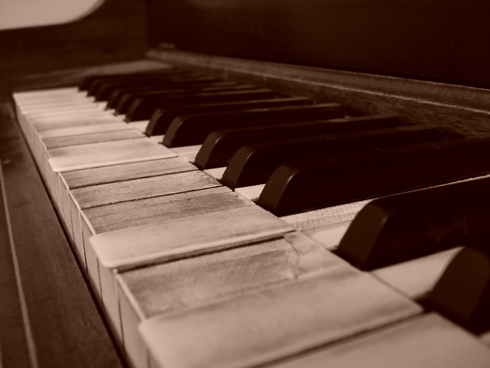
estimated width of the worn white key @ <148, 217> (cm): 2
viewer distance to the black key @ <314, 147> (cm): 27
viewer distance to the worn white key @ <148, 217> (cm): 23
